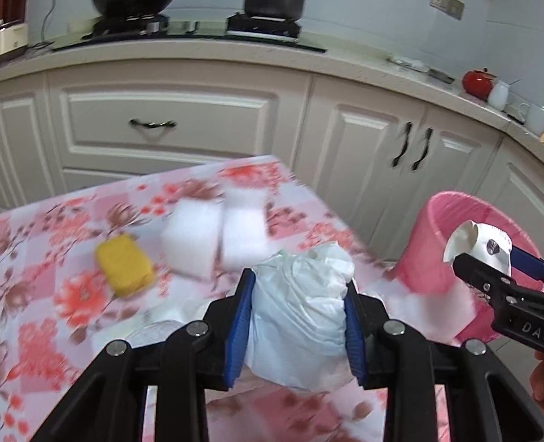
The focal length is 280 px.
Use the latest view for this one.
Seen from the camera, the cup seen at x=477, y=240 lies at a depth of sixteen centimetres.
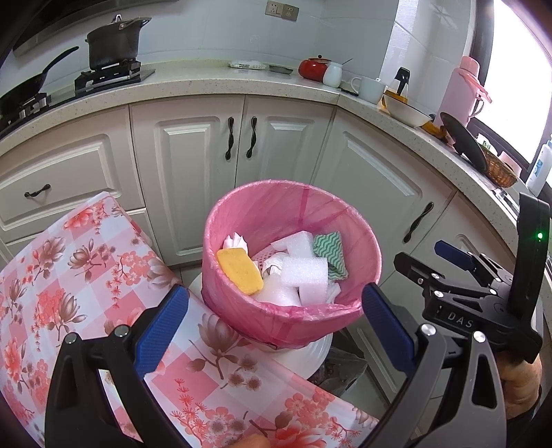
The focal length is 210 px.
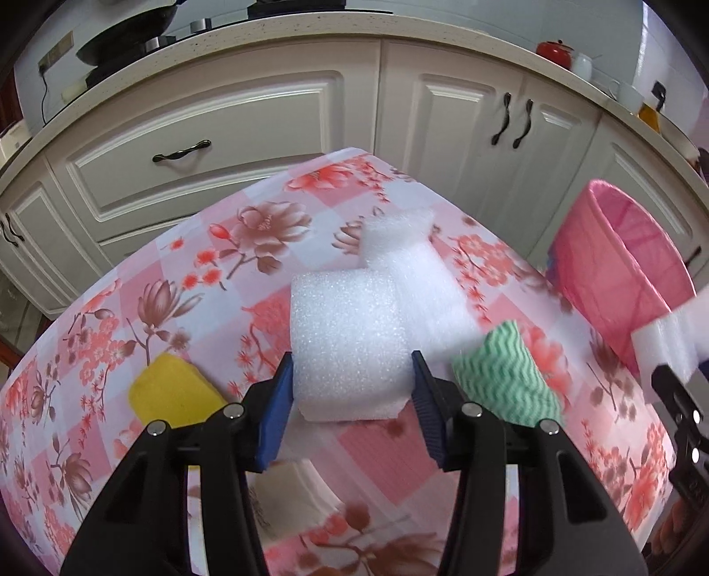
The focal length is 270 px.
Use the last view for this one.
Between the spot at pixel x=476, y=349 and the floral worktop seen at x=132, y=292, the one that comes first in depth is the spot at pixel x=476, y=349.
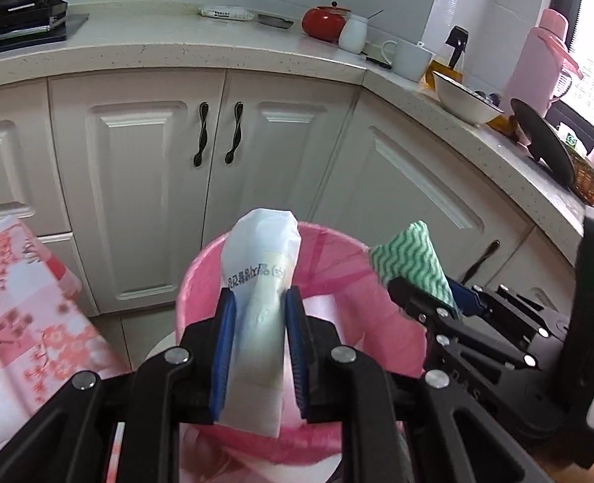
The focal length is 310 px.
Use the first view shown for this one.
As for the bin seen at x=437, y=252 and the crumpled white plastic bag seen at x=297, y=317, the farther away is the bin.
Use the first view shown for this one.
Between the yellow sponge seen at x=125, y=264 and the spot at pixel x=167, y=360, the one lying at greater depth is the yellow sponge seen at x=125, y=264.
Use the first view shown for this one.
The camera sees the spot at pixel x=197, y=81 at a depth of fifty-five centimetres.
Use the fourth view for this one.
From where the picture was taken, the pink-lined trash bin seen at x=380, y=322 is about thirty-four centimetres away.
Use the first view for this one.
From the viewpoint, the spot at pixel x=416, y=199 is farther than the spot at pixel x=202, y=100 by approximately seventeen centimetres.
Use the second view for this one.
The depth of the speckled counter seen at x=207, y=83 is thirty-eight centimetres.
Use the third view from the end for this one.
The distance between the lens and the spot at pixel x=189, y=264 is eighty-seven centimetres.
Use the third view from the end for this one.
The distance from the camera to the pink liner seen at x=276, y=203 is thirty-seven centimetres.
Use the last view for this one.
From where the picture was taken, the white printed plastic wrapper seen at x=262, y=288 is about twelve centimetres away.
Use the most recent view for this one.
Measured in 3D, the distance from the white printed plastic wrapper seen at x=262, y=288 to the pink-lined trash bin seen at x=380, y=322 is twenty-six centimetres.
